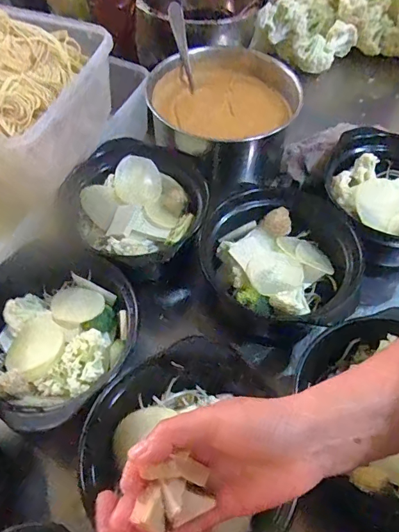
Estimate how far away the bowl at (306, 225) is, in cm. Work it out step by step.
Opposite edges: (199, 261), (364, 261)
Actual span ≈ 19.4 cm
Span in pixels = 364 − 199 = 165 px
Focal length ≈ 430 px
Depth = focal length × actual span ÷ span in pixels = 430 × 19.4 ÷ 165 = 50.6 cm
